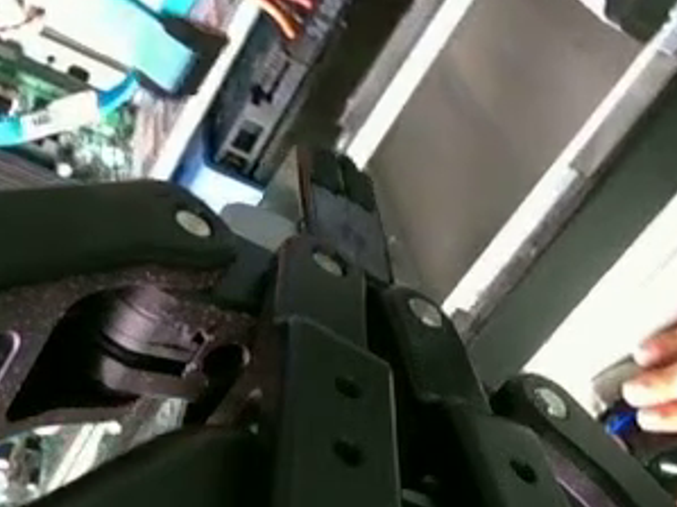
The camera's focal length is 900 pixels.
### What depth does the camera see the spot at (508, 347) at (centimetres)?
23.1

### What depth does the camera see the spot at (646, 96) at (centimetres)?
20.2

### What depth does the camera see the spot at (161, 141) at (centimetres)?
22.4

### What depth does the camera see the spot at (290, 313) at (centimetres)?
10.7

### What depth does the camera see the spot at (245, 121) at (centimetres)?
21.0

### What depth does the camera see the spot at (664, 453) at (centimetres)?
46.2

